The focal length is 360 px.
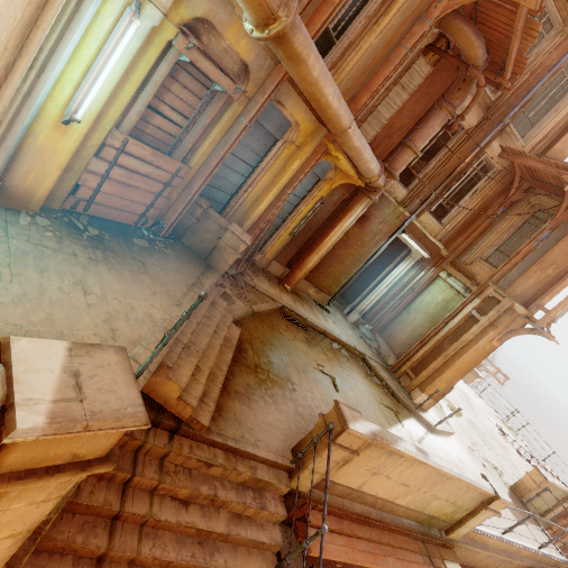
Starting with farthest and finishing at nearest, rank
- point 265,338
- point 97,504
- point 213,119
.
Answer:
point 265,338 > point 213,119 > point 97,504

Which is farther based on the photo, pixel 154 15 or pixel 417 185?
pixel 417 185

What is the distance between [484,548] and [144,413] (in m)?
10.4

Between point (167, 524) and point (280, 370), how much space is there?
12.7 feet

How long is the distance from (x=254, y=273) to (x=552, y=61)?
37.3ft

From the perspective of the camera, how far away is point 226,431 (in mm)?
5388

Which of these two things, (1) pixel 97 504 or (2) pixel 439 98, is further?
(2) pixel 439 98

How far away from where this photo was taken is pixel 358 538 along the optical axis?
23.2 feet

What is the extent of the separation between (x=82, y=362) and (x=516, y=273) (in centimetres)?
1339

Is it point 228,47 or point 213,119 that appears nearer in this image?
point 228,47

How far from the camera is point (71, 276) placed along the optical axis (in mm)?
4434

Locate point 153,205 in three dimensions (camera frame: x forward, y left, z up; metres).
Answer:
(6.53, 2.44, 1.47)

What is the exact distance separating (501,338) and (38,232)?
12487 millimetres

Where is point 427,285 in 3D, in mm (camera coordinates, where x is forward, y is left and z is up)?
(14149, -5541, -18)

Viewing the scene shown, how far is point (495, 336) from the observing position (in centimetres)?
1171

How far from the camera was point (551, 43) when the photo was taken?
10.8 meters

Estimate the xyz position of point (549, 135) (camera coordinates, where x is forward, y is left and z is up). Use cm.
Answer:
(1229, -911, 514)

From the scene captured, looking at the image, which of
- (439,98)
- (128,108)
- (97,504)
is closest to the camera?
(97,504)

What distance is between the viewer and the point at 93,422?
1887 mm

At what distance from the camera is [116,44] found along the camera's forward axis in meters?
3.85

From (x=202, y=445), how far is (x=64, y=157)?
429 centimetres

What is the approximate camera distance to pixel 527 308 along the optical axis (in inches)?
455

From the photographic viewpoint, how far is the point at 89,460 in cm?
217
